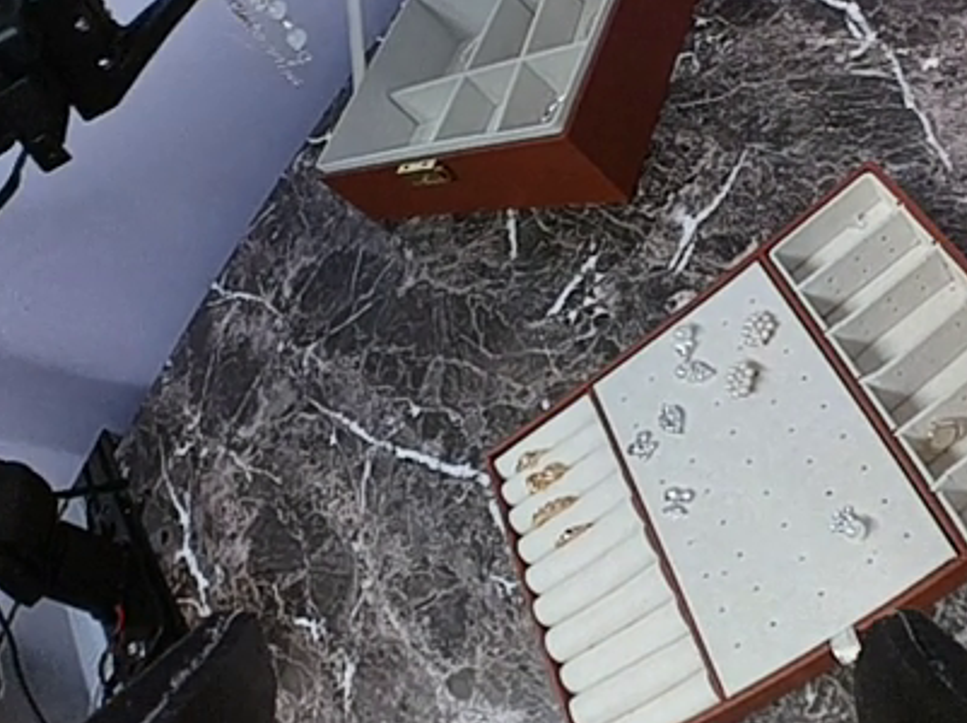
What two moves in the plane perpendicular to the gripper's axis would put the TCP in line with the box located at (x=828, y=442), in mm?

91 to the right / 89 down

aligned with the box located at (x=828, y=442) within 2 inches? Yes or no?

No.

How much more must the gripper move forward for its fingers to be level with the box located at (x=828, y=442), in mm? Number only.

151

